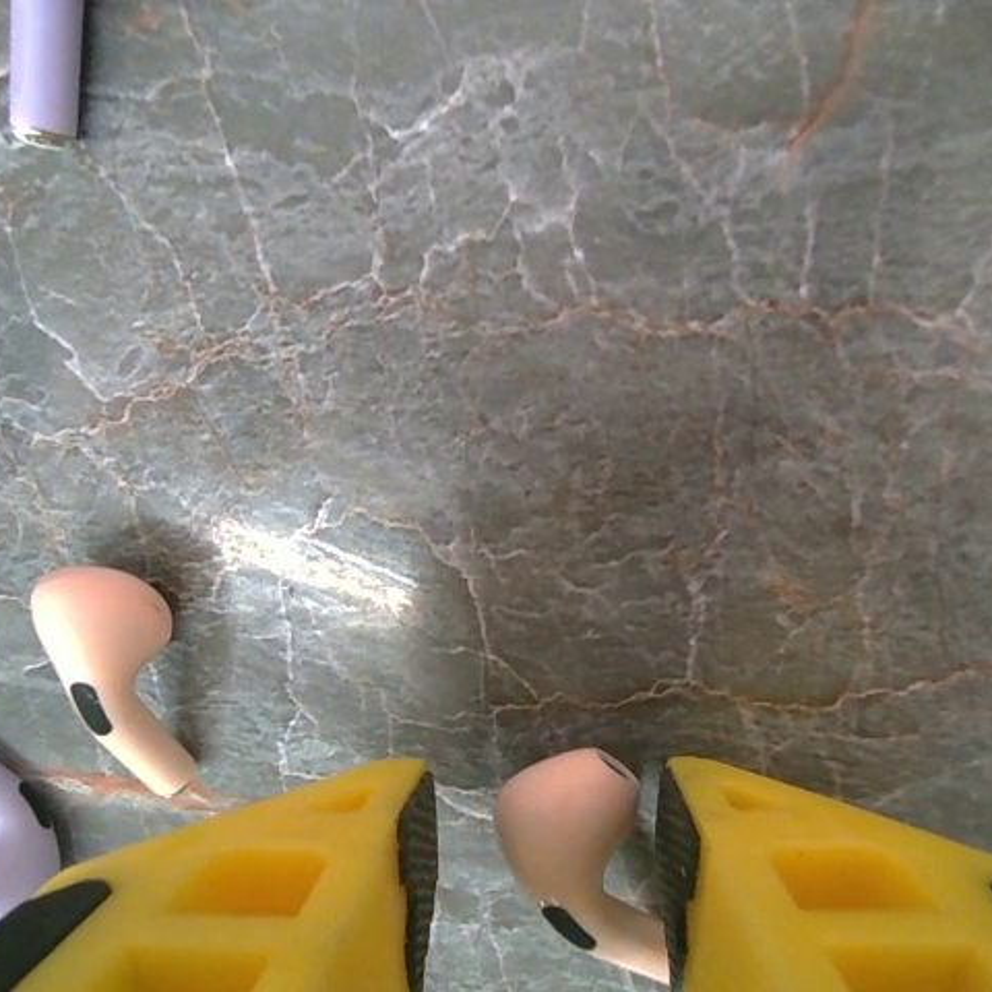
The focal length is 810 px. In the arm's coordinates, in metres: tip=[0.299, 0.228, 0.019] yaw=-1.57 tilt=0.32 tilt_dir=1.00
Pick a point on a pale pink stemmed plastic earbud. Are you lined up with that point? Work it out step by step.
Pale pink stemmed plastic earbud: pixel (567, 848)
Spot straight below the gripper: (546, 793)
Offset right in the picture ~ 0.004 m
Offset up in the picture ~ -0.002 m
Picture right, in the arm's axes = (cos(yaw), sin(yaw)) = (cos(-1.57), sin(-1.57)) = (0.001, -1.000)
Picture up, in the arm's axes = (-sin(yaw), cos(yaw)) = (1.000, 0.001)
Move = offset right * picture right + offset up * picture up = 0.004 * (0.001, -1.000) + (-0.002) * (1.000, 0.001) = (-0.002, -0.004) m
Goal = tip + move = (0.299, 0.228) + (-0.002, -0.004) = (0.297, 0.224) m
Length of the move = sqrt((-0.002)**2 + (-0.004)**2) = 0.004 m
Lined up (within 0.02 m)? 0.004 < 0.02, so yes
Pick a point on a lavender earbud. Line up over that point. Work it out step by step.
Lavender earbud: pixel (7, 852)
Spot straight below the gripper: (546, 793)
Offset right in the picture ~ -0.077 m
Offset up in the picture ~ -0.021 m
Picture right, in the arm's axes = (cos(yaw), sin(yaw)) = (cos(-1.57), sin(-1.57)) = (0.001, -1.000)
Picture up, in the arm's axes = (-sin(yaw), cos(yaw)) = (1.000, 0.001)
Move = offset right * picture right + offset up * picture up = -0.077 * (0.001, -1.000) + (-0.021) * (1.000, 0.001) = (-0.021, 0.077) m
Goal = tip + move = (0.299, 0.228) + (-0.021, 0.077) = (0.278, 0.305) m
Length of the move = sqrt((-0.021)**2 + 0.077**2) = 0.080 m
Lined up already (within 0.02 m)? 0.080 >= 0.02, so no
